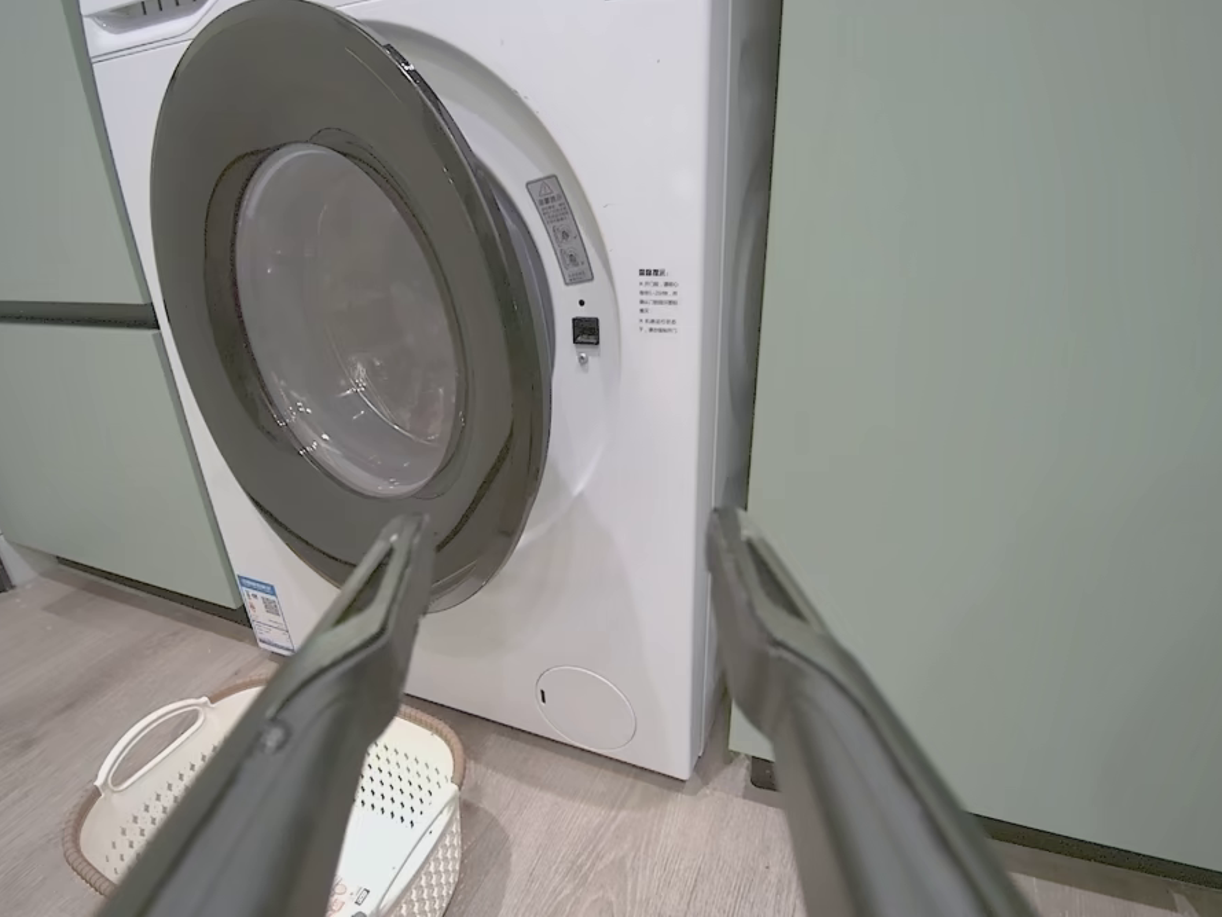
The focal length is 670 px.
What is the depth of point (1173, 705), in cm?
46.5
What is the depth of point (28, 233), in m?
0.76
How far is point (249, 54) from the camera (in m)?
0.49
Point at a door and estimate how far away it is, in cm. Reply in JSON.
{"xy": [193, 270], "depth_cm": 64.3}
